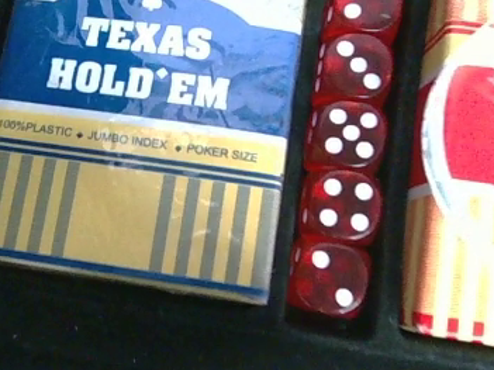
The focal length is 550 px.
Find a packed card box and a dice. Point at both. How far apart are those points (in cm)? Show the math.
Packed card box: at (130, 163), depth ≈ 11.5 cm
Dice: at (365, 4), depth ≈ 12.6 cm
Offset in the image plane ≈ 6.5 cm
Depth offset = 12.6 - 11.5 = 1.1 cm
Total distance = √(offset in the image plane² + depth offset²) = √(6.5² + 1.1²) = 6.6 cm
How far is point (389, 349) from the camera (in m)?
0.120
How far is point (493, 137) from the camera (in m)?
0.109
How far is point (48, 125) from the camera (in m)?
0.117
